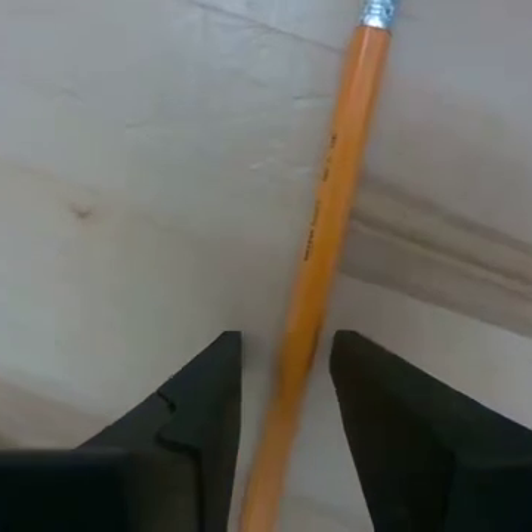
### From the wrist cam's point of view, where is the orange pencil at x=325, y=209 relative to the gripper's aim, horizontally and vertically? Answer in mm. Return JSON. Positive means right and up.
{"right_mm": 6, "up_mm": 33}

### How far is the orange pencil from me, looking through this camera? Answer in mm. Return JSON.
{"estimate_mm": 98}

